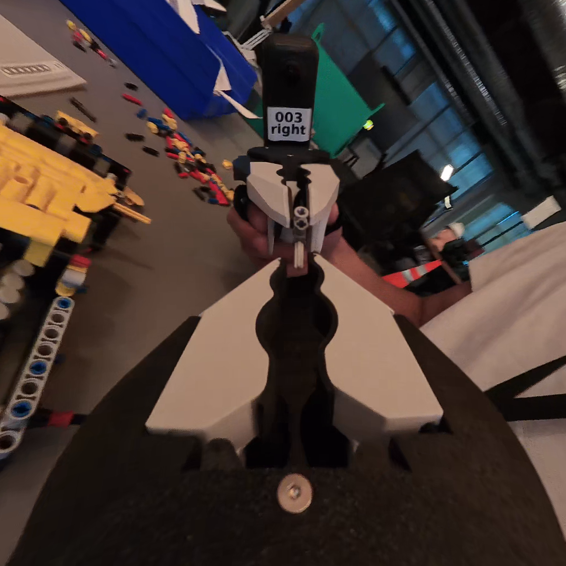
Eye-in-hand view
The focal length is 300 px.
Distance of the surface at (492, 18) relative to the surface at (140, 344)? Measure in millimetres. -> About 5632 mm.
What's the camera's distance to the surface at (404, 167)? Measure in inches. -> About 53.8 in.
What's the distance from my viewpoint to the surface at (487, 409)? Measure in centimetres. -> About 6.4 cm.
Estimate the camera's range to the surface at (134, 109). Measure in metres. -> About 0.380 m.
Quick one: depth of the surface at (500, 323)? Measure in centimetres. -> About 27.9 cm.
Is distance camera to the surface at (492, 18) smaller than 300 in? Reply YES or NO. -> YES.
